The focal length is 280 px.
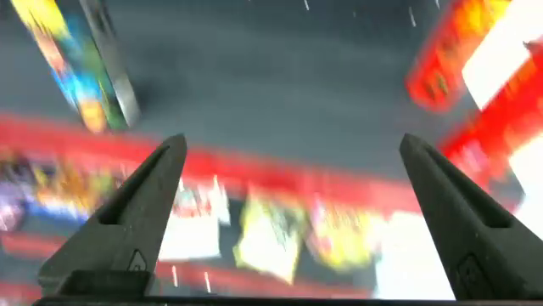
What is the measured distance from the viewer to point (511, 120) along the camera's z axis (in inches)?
9.83

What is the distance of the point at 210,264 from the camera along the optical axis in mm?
643
